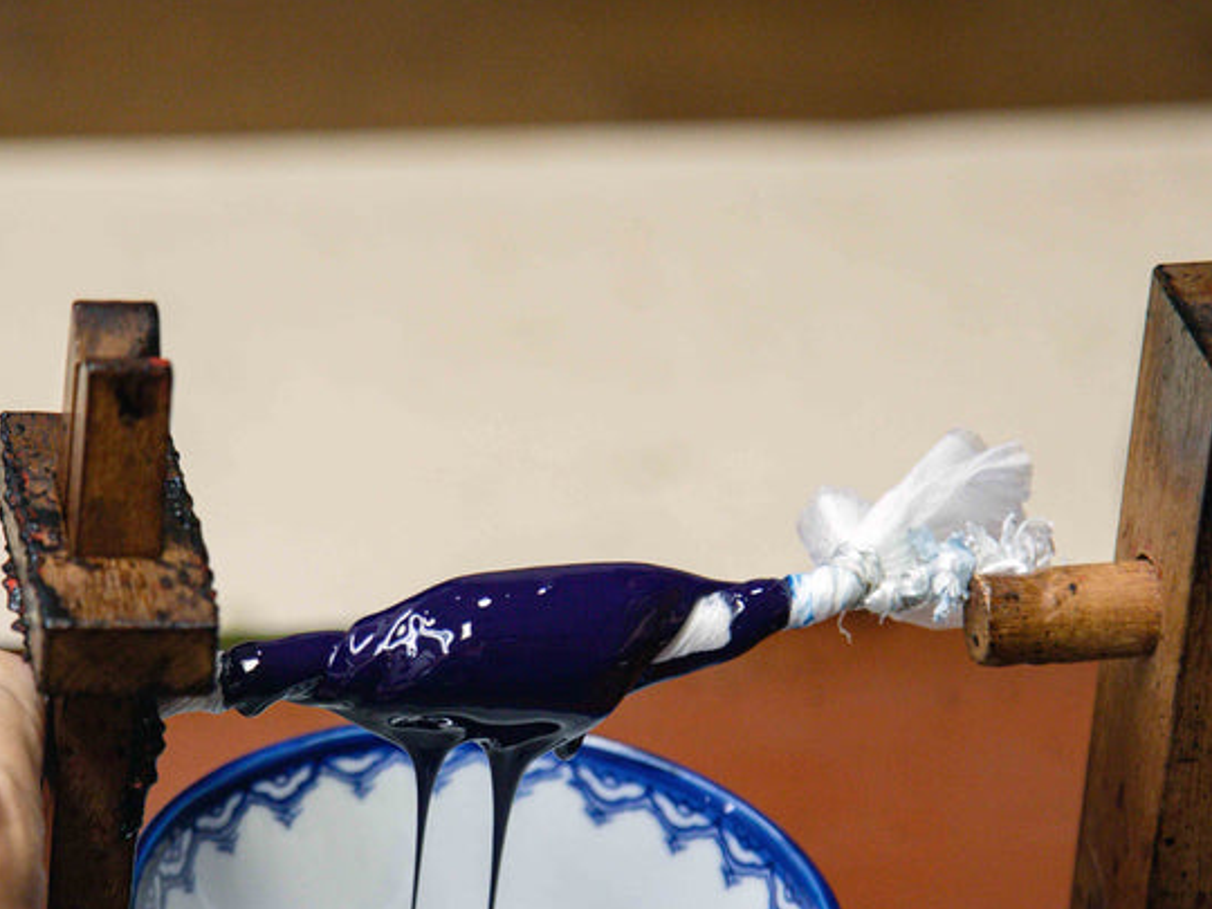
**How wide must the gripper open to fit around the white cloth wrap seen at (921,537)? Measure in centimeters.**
2.5 centimeters or so.

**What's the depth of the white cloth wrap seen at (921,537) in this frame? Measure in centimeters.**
52.7 centimeters, roughly.

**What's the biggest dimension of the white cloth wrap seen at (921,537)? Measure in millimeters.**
Estimated 43 millimeters.

